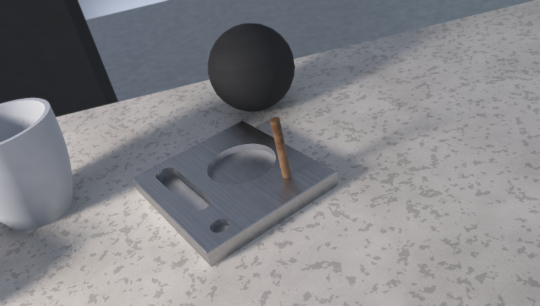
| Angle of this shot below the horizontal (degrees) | 32 |
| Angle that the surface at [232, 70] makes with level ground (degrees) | 66 |
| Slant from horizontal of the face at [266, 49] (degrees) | 51 |
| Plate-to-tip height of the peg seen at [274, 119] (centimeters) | 4 |
